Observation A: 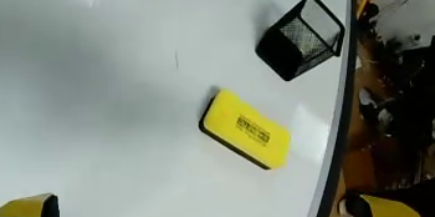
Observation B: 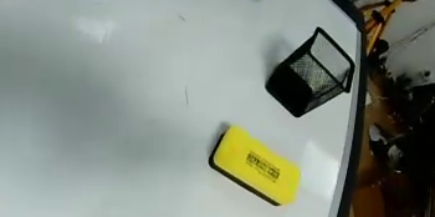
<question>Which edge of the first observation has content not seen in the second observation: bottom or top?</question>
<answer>bottom</answer>
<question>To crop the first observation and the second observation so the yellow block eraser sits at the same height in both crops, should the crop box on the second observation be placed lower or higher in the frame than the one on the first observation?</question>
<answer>lower</answer>
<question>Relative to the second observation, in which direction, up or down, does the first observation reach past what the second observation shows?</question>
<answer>down</answer>
